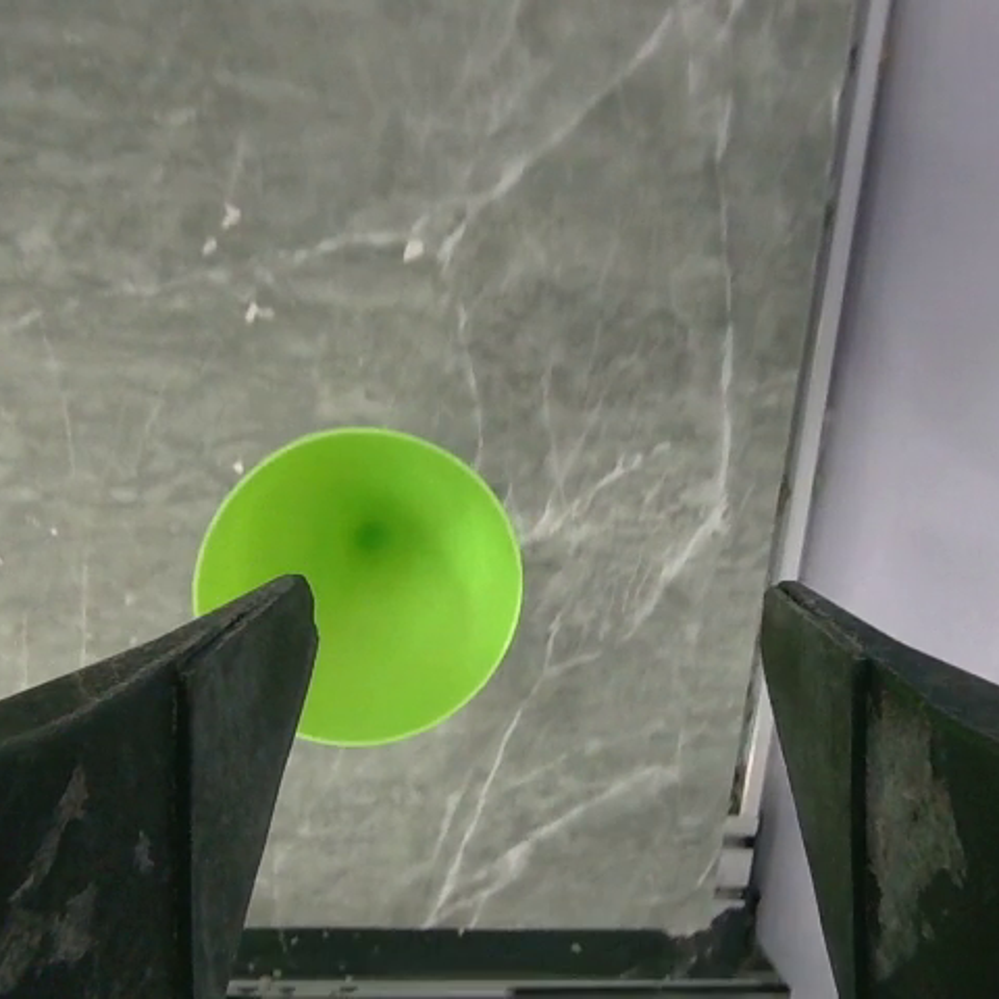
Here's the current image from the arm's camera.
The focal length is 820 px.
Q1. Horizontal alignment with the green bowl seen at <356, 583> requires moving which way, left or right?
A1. Left

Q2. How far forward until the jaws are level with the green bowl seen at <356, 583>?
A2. 0.084 m

